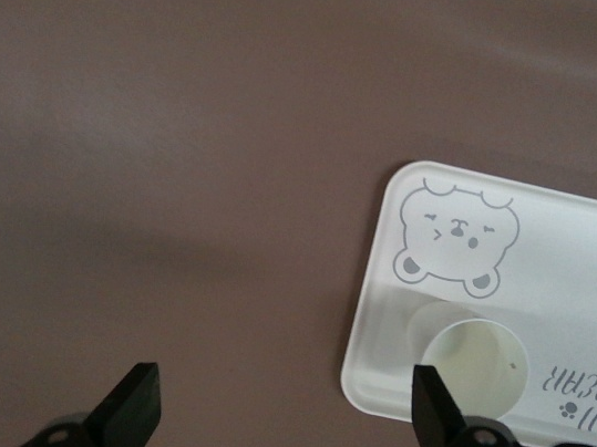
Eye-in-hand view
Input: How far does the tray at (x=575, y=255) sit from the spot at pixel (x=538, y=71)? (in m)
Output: 0.158 m.
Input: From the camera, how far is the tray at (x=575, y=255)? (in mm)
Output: 358 mm.
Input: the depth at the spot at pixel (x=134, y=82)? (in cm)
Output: 35.9 cm.
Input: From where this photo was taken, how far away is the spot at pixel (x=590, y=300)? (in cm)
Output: 36.1 cm.
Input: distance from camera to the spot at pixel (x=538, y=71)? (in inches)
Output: 13.7 in.
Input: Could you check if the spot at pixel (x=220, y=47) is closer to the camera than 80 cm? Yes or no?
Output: Yes.
